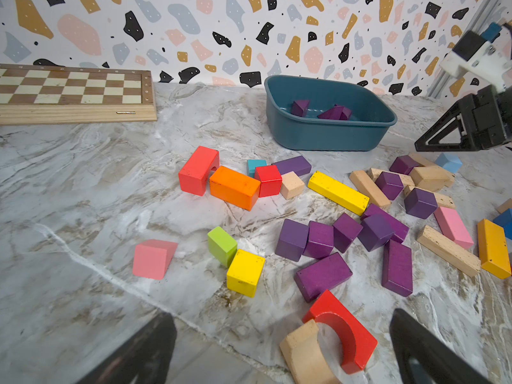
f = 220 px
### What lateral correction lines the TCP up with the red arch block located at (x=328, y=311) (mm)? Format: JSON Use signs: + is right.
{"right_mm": 39}

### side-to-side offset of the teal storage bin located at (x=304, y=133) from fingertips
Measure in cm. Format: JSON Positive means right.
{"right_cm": 3.6}

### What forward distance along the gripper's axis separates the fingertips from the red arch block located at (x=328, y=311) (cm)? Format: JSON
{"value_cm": 6.5}

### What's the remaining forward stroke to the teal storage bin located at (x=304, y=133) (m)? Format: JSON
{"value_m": 0.306}

